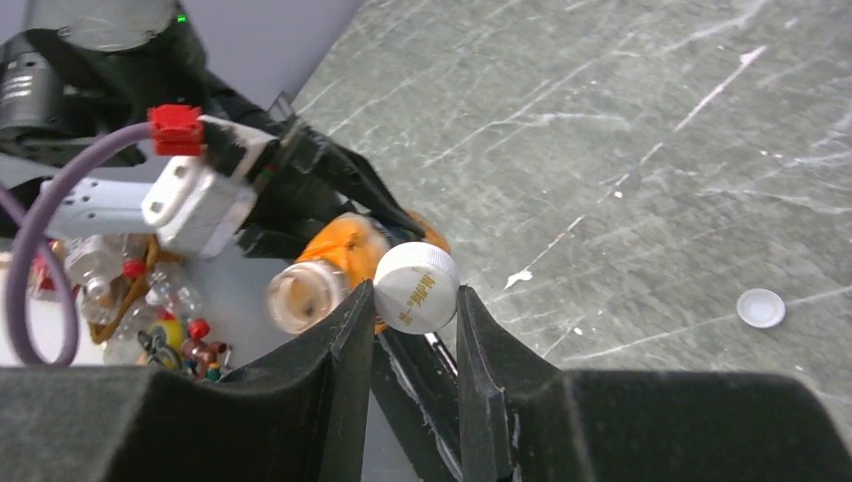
[request] Imagine showing someone this image flipped left-to-right; which object would they see farther left, the white cap @ x=415, y=281 or the bottle @ x=173, y=293?
A. the bottle
B. the white cap
[reply] B
[request] In a left-right flipped copy of this picture, which side would the bottle @ x=173, y=293 be on relative to the white cap @ x=415, y=281, right or left?
A. left
B. right
[reply] B
